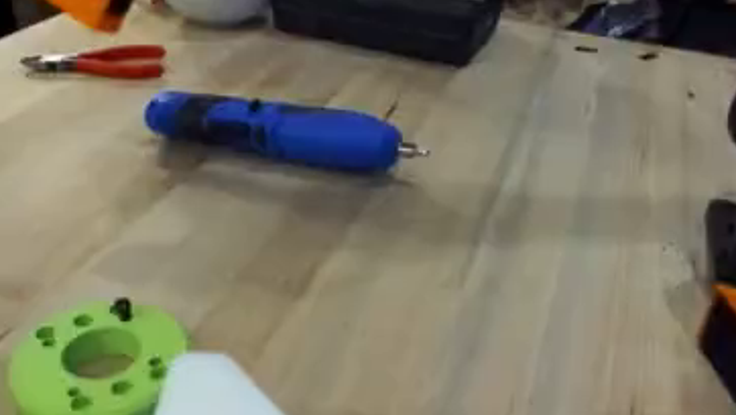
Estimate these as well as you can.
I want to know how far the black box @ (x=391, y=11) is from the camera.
roughly 80.4 cm
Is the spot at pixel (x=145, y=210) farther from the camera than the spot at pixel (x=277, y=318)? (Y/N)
Y
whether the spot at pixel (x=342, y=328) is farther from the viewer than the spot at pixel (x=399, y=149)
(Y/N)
N
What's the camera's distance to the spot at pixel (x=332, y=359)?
roughly 40.4 cm
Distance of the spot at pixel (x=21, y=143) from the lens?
roughly 59.3 cm
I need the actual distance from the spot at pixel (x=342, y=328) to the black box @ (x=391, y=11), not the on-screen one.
roughly 47.0 cm
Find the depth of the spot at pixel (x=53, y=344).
roughly 37.2 cm
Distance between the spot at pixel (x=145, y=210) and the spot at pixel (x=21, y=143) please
roughly 14.8 cm
